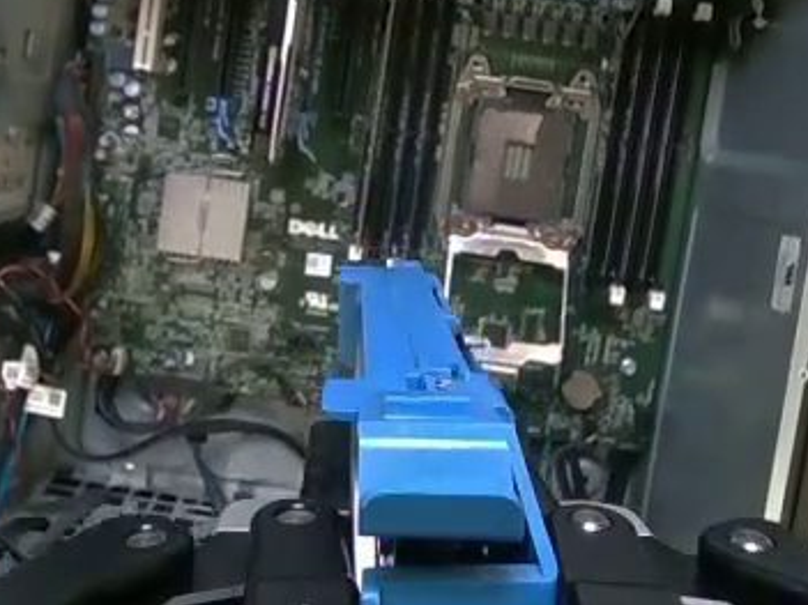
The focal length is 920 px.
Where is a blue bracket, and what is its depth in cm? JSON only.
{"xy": [440, 461], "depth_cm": 11.3}
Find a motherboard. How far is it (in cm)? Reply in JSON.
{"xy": [436, 58], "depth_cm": 47.4}
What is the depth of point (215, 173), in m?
0.482
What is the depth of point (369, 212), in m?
0.479
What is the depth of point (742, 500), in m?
0.373
